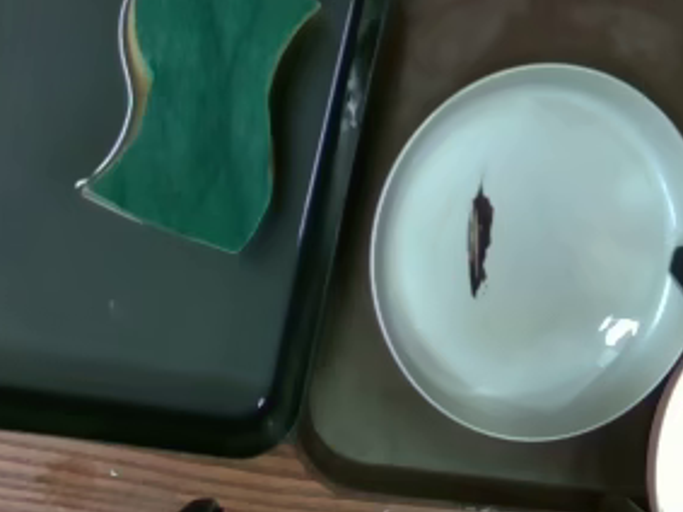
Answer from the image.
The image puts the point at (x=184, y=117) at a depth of three hundred twenty-six millimetres.
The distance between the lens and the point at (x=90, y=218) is three hundred fifty millimetres.
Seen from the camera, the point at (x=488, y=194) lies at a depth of three hundred eighty-four millimetres.
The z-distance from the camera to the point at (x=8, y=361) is three hundred forty-nine millimetres.
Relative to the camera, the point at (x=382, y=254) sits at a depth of three hundred seventy-three millimetres.
